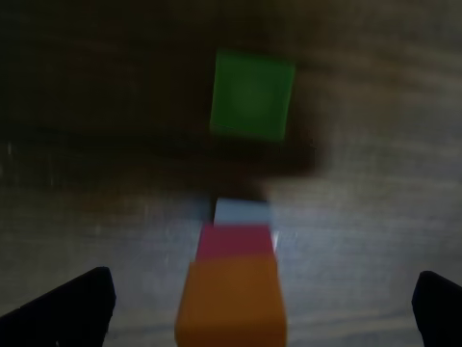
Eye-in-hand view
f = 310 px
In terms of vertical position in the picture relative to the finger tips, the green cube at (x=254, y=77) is further up.
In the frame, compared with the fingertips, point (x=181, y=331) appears lower.
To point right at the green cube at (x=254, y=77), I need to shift 0.4 centimeters left and 5.8 centimeters up.
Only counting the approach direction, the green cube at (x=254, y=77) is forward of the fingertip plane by 3.4 centimeters.
